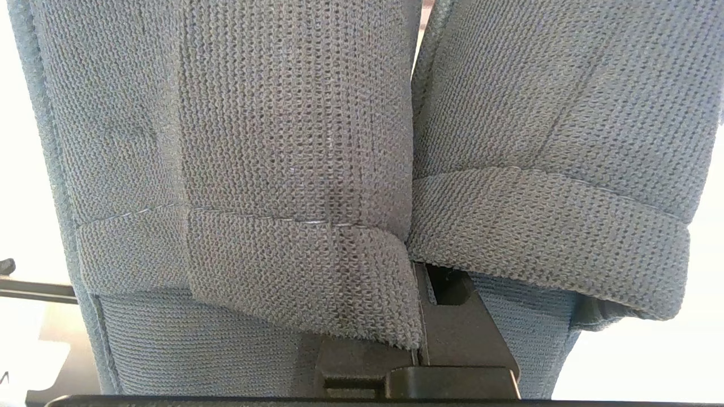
<question>For the log: distance between pixel 26,200 and pixel 76,362? (Unit: centimetres)</question>
<answer>About 38.6 cm</answer>
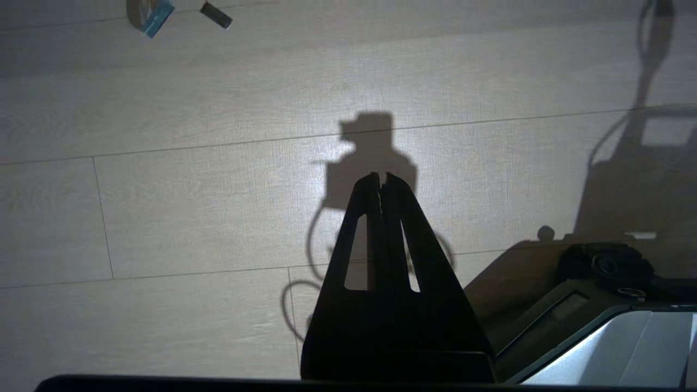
<question>For the log: distance between pixel 275,197 and pixel 44,74? (Unit: centimetres)</question>
<answer>About 39.7 cm</answer>
